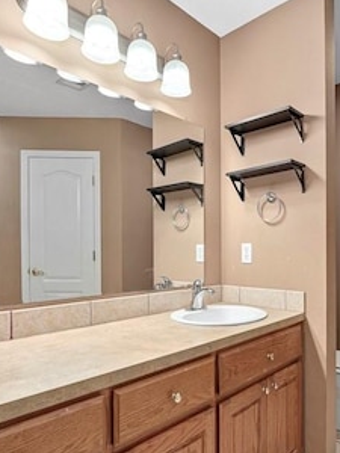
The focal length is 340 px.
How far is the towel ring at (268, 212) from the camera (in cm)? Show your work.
Edges: (271, 191), (271, 226)
Physical size ~ 19.2 cm
Size in pixels = 226 - 191 = 35 px
Distance = focal length * physical size / size in pixels = 340 * 19.2 / 35 = 186.5 cm
